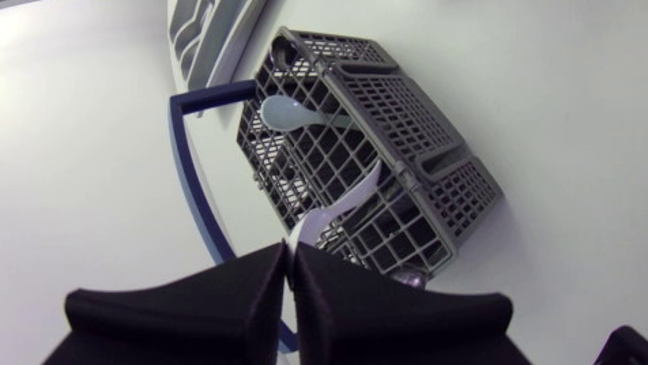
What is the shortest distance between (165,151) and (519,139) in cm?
81.0

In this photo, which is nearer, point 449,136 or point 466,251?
point 449,136

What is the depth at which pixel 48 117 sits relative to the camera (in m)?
0.592

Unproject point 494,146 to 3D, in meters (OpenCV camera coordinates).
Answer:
(0.151, -0.029, 0.240)

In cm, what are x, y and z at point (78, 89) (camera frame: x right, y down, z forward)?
(-72.7, -27.5, 67.5)

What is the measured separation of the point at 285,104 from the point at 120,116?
0.773 m

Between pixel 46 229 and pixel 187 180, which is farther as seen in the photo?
pixel 46 229

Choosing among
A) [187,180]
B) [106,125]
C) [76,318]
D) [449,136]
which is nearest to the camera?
[76,318]

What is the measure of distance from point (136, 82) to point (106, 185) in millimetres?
365

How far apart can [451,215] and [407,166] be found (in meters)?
0.042

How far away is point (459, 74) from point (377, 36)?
101mm

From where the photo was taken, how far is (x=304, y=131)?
0.239m

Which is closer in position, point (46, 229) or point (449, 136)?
point (449, 136)

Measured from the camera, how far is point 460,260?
0.953ft

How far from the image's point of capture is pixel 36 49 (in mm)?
616

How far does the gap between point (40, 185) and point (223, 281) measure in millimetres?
816

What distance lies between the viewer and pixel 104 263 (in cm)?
56.1

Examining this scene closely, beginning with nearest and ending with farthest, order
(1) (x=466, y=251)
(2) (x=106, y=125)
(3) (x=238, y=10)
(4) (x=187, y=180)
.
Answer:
(4) (x=187, y=180), (1) (x=466, y=251), (3) (x=238, y=10), (2) (x=106, y=125)

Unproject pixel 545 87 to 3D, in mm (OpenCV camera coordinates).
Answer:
(180, -71, 192)

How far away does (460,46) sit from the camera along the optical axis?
23.7 cm

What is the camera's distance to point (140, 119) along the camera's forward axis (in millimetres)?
760

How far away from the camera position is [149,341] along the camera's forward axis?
1.38 inches

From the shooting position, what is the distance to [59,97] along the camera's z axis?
2.067ft
